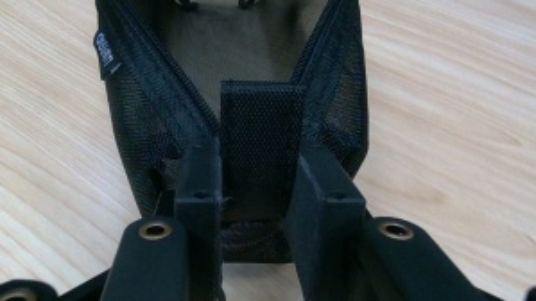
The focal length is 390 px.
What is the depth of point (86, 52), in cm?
23.8
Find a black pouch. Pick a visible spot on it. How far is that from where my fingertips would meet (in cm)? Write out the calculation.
Where the fingertips would meet: at (245, 176), depth ≈ 11.2 cm
Black pouch: at (230, 42), depth ≈ 24.0 cm
Forward = object depth − fingertip depth = 24.0 − 11.2 = 12.8 cm
Right of the fingertips ≈ 0.1 cm
Down from the fingertips ≈ -7.5 cm
Total distance = √(forward² + right² + down²) = √(12.8² + 0.1² + (-7.5)²) = 14.8 cm
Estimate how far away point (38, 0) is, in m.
0.272
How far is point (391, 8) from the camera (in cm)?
28.8
